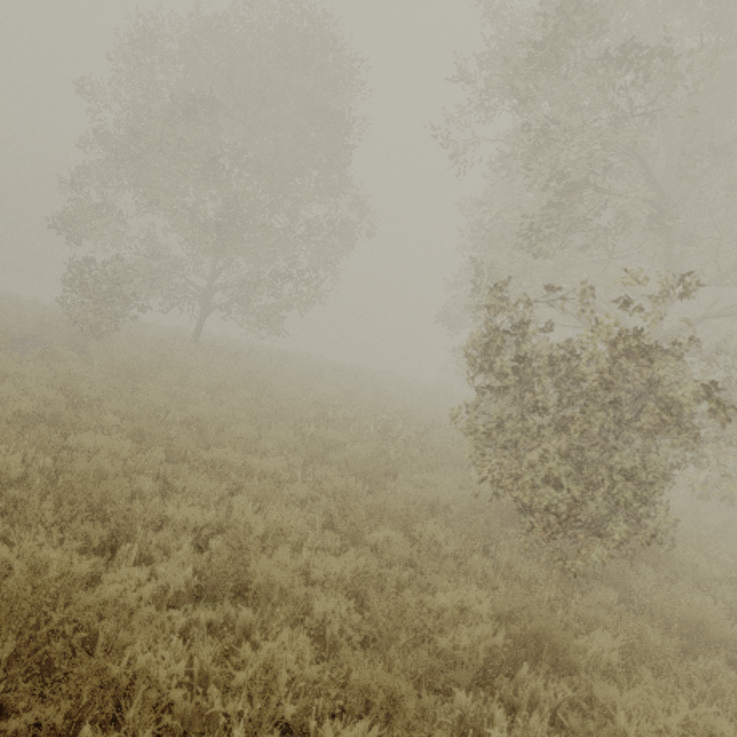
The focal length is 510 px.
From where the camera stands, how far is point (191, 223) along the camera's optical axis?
771 inches

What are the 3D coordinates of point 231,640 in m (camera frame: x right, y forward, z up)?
(-1.09, 4.16, -2.16)

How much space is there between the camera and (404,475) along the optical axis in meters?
9.83

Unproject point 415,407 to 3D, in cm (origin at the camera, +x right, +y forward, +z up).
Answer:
(187, 2030, -152)

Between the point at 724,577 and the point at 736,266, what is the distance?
317 inches

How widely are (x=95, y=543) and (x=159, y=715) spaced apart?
6.35 ft

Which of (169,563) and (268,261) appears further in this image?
(268,261)

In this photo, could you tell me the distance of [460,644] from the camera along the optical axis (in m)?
4.16

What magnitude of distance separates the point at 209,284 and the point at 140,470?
1716cm

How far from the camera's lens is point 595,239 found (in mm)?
12403

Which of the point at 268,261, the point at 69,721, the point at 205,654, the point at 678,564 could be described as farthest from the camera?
the point at 268,261

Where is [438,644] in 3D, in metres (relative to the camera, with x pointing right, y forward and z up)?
(0.57, 4.29, -2.27)

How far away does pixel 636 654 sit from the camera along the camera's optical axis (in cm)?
497

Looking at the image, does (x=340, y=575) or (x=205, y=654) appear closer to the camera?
(x=205, y=654)

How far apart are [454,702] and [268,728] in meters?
1.44

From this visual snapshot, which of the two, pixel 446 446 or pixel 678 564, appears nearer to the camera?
pixel 678 564

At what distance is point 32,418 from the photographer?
28.4ft

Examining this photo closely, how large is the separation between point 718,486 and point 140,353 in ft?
52.1

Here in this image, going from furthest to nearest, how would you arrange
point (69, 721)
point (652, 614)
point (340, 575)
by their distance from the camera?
point (652, 614), point (340, 575), point (69, 721)

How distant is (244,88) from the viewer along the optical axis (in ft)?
64.4

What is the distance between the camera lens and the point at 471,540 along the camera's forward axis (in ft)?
24.5

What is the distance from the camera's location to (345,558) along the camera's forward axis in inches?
199
